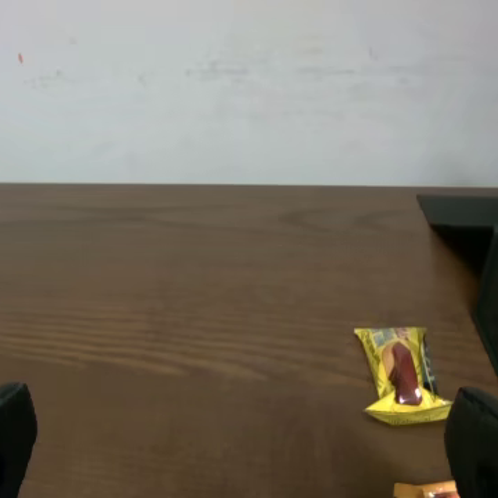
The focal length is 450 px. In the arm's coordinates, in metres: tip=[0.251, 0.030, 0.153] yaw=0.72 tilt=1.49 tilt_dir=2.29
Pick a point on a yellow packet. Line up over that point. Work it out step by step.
Yellow packet: pixel (410, 403)
Where the gripper would land: below the image
Error right in the image ≈ 0.099 m
Error up in the image ≈ 0.119 m
Image right, in the arm's axes = (cos(yaw), sin(yaw)) = (cos(0.72), sin(0.72)) = (0.752, 0.659)
Image up, in the arm's axes = (-sin(yaw), cos(yaw)) = (-0.659, 0.752)
Move = error right × image right + error up × image up = 0.099 × (0.752, 0.659) + 0.119 × (-0.659, 0.752) = (-0.004, 0.155) m
Target = tip + move = (0.251, 0.030) + (-0.004, 0.155) = (0.247, 0.185) m
Length of the move = √((-0.004)² + 0.155²) = 0.155 m
Lined up before the move (within 0.02 m)? 0.155 ≥ 0.02, so no
